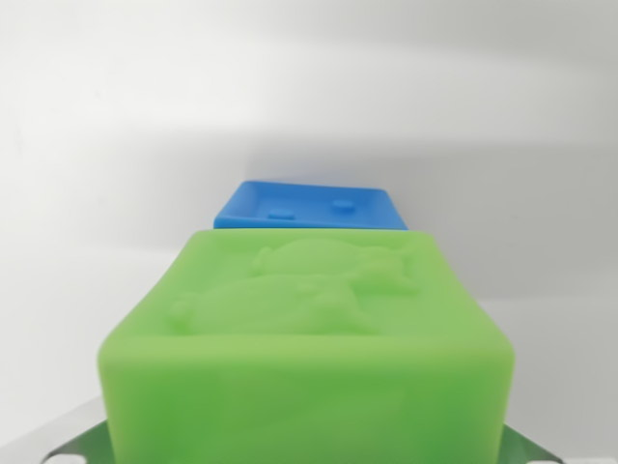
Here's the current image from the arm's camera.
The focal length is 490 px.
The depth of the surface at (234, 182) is 17.9 centimetres.
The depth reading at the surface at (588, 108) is 17.1 centimetres.
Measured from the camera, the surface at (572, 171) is 17.8 centimetres away.
